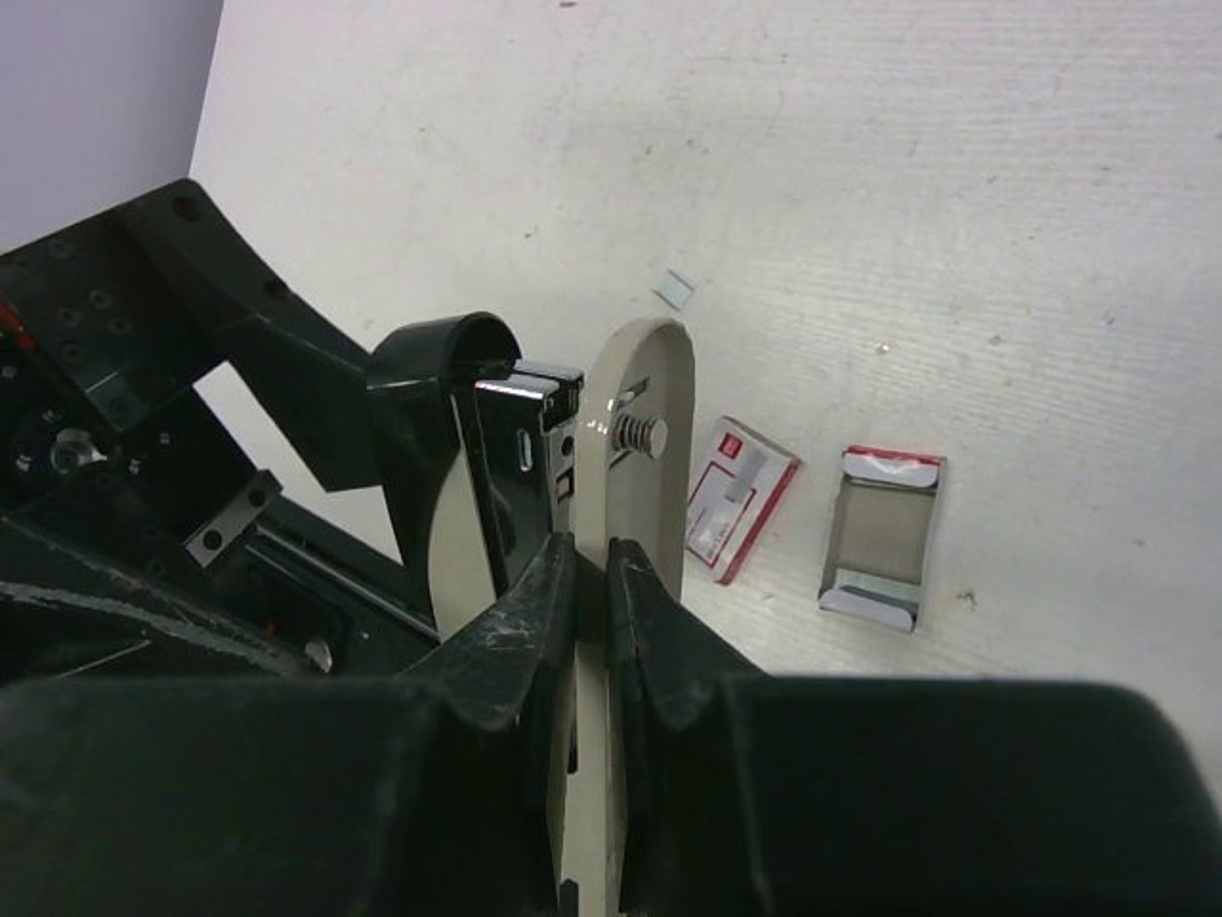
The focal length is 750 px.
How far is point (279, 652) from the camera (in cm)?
14.7
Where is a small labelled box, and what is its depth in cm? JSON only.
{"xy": [745, 476], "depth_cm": 33.4}
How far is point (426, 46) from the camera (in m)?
0.484
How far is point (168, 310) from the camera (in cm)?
21.2
